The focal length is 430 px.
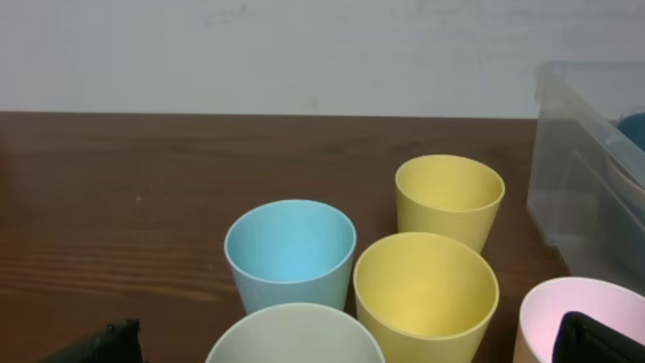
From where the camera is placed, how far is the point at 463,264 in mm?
245

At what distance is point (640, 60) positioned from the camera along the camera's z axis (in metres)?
0.54

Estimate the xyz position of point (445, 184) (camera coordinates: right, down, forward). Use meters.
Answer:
(0.097, 0.003, 0.338)

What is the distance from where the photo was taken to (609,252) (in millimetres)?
273

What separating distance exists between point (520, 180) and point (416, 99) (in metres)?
0.19

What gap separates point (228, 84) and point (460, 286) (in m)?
0.45

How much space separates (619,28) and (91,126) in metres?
0.69

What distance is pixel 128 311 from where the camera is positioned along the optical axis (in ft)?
1.05

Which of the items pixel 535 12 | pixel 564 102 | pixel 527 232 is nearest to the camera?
pixel 564 102

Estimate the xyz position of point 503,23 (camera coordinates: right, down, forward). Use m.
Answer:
(0.224, -0.195, 0.526)

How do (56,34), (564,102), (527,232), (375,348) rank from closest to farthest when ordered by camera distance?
(375,348) < (564,102) < (527,232) < (56,34)

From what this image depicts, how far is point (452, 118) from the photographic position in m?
0.60

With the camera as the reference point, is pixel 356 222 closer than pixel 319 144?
Yes

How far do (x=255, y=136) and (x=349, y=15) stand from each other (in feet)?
0.63

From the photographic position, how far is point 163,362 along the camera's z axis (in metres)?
0.28

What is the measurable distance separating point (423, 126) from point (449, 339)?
1.367ft

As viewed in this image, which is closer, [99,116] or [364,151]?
[364,151]

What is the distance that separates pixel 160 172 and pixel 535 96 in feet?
1.59

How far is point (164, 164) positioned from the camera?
50.2cm

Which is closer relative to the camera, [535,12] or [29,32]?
[535,12]

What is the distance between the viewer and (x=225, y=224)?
0.41 m

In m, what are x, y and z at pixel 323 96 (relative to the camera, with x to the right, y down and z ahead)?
(0.001, -0.115, 0.594)

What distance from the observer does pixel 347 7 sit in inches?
20.91
